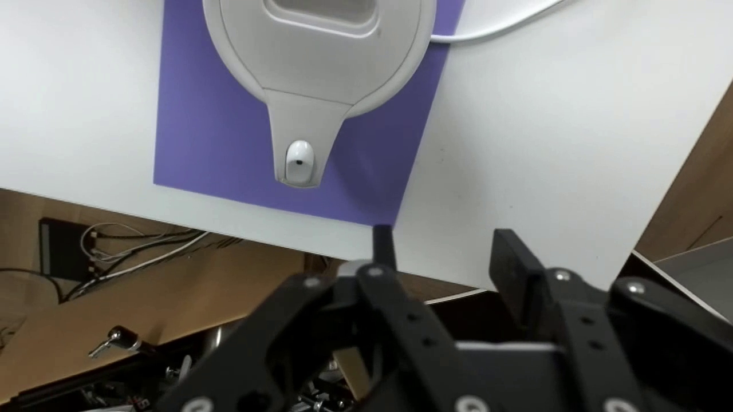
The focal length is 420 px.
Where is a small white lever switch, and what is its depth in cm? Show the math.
Location: (299, 161)
Opposite edges: (286, 162), (314, 164)
Size in the image = √((314 − 286)² + (164 − 162)²) = 28 px
Actual size ≈ 1.7 cm
Distance from the camera = focal length × actual size ÷ size in the image = 420 × 1.7 ÷ 28 = 25.5 cm
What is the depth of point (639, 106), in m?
0.435
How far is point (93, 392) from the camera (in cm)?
87.7
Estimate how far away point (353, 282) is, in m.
0.128
